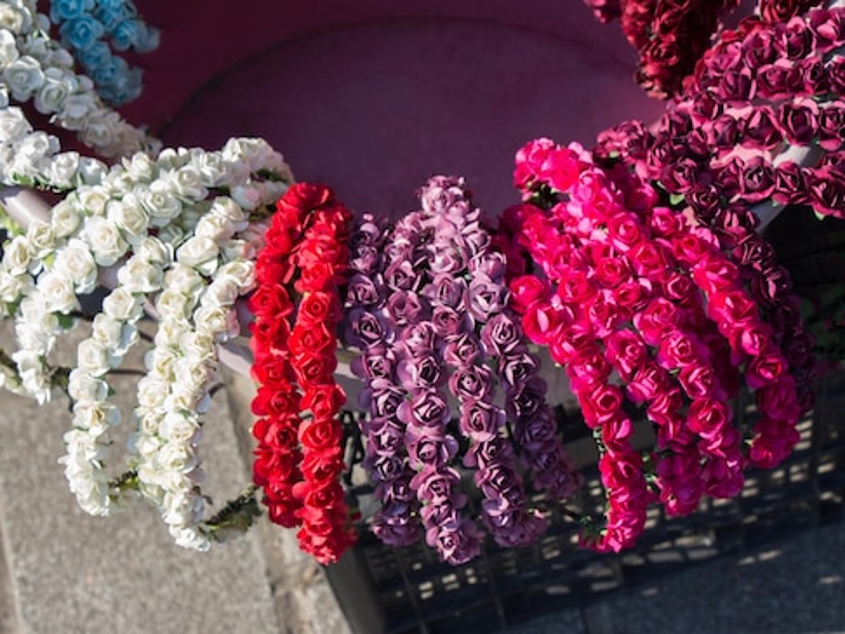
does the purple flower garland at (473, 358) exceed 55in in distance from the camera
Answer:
No
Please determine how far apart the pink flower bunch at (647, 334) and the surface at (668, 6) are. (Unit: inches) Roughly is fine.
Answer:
8in
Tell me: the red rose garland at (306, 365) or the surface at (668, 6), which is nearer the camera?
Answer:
The red rose garland at (306, 365)
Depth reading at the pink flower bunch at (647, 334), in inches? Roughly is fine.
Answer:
31in
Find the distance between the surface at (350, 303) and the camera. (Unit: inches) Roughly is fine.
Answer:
32in
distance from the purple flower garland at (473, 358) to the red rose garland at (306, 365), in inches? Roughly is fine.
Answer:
3in
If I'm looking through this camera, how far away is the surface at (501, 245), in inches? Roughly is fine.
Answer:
32in
